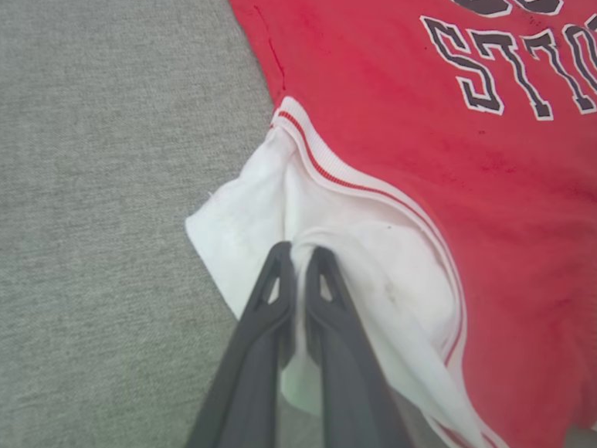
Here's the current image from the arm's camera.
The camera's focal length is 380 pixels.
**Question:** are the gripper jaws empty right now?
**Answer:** No, they're pinching some white fabric.

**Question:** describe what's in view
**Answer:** A dark gripper pinches the white part of a red and white garment with dark, white-outlined lettering, lying on a grey fabric-like surface.

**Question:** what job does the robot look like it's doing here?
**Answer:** It seems to be handling a piece of clothing, possibly to fold or straighten it.

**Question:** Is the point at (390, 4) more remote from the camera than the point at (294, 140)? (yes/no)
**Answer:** yes

